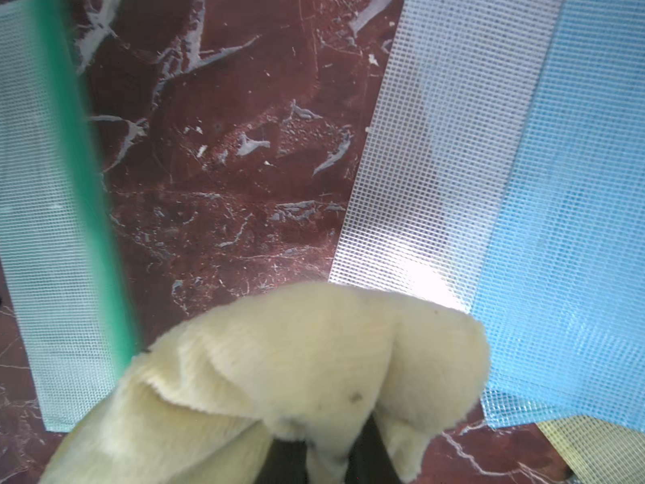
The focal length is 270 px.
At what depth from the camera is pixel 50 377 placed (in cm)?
26.8

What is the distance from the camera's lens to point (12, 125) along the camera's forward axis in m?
0.228

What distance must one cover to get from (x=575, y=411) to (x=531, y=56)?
0.224 metres

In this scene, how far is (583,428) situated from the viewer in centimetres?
19.1

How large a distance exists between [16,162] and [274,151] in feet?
0.755

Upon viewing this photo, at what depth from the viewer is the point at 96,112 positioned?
0.214 metres

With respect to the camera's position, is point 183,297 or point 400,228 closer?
point 400,228

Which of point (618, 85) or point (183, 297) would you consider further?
point (183, 297)

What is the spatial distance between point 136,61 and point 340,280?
215 mm

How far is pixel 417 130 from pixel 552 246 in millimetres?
113

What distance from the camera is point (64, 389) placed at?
0.878 ft

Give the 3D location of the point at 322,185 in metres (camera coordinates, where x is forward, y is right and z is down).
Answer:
(0.195, 0.000, -0.038)

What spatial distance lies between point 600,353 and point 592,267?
57 millimetres

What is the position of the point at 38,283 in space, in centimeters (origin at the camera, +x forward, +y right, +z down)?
(25.1, -26.1, 3.5)

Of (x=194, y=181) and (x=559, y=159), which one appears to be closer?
(x=559, y=159)

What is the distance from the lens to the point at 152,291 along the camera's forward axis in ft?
0.766

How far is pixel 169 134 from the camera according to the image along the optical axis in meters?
0.208

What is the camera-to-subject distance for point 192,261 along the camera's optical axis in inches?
8.77

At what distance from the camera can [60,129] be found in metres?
0.221

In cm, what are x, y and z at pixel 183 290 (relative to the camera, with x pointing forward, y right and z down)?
(22.9, -11.6, 3.8)

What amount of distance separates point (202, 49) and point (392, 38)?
13.2cm
